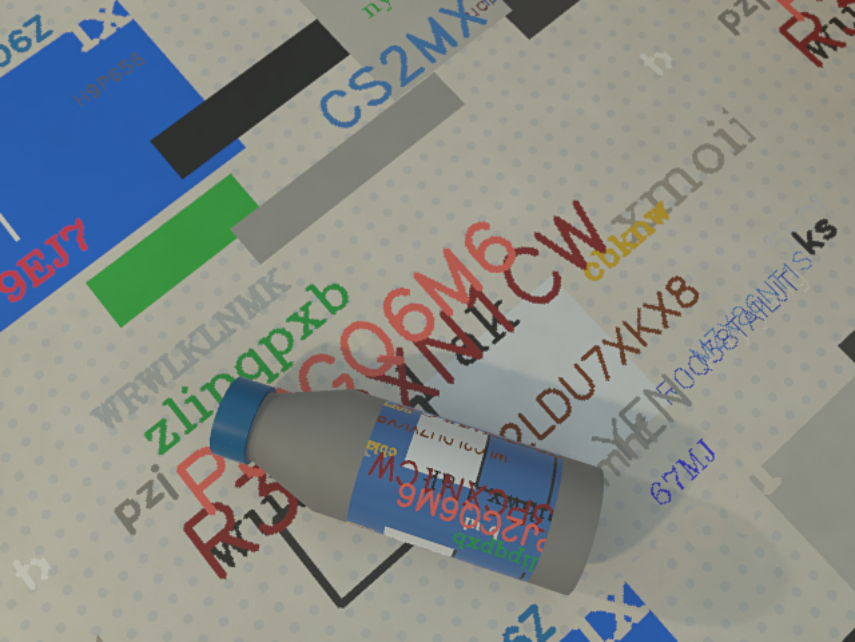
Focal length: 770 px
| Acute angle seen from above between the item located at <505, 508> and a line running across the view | 18 deg |
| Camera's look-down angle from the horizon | 76 deg |
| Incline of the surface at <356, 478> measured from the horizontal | 20 deg |
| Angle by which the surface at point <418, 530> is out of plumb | 40 deg |
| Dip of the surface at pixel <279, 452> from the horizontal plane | 33 deg |
